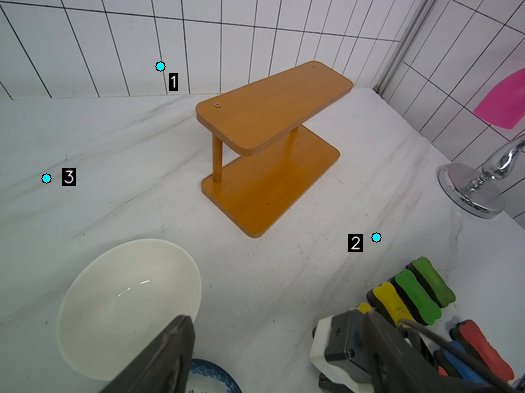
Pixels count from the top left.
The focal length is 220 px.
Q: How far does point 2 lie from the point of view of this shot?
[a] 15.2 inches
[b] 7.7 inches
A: a
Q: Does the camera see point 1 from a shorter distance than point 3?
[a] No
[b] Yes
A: a
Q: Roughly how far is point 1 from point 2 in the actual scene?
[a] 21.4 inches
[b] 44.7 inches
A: a
